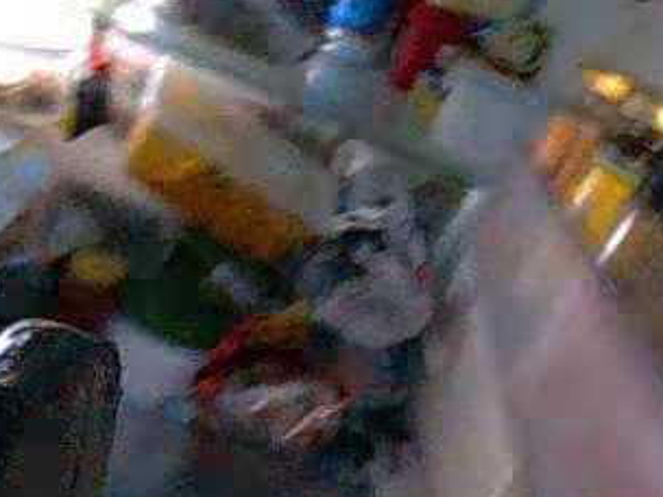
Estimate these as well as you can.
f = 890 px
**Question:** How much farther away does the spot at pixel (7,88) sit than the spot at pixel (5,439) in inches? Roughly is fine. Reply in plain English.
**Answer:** Roughly 21 inches farther from the camera.

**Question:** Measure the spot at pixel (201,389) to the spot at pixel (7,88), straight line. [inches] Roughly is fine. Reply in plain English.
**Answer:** Just about 10 inches.

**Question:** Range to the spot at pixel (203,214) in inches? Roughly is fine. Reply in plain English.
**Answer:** Roughly 25 inches.

